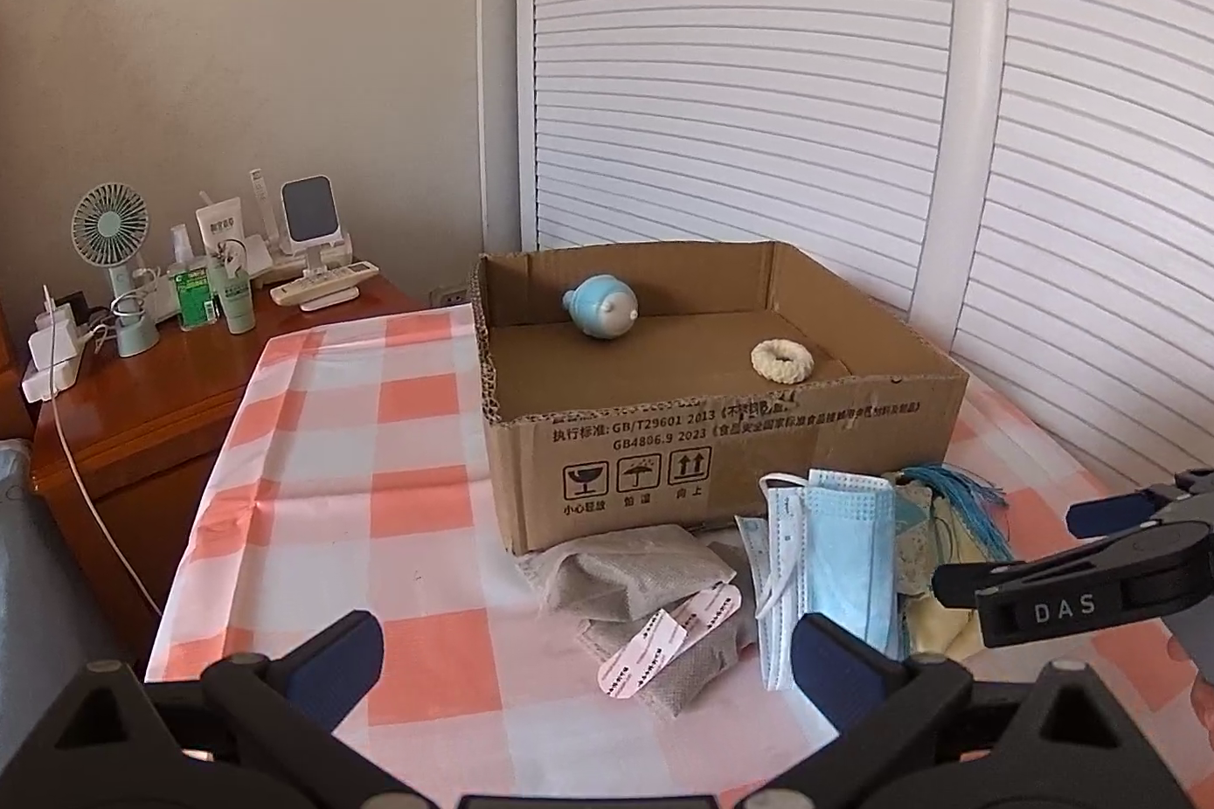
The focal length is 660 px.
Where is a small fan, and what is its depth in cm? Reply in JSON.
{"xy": [110, 228], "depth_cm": 57.4}
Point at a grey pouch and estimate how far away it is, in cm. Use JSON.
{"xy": [639, 577], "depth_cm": 26.7}
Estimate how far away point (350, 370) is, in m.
0.472
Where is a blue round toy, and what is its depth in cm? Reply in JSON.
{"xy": [601, 307], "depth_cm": 45.0}
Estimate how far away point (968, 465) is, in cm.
36.9
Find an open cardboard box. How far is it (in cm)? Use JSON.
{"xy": [717, 455], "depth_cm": 30.1}
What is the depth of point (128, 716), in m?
0.067
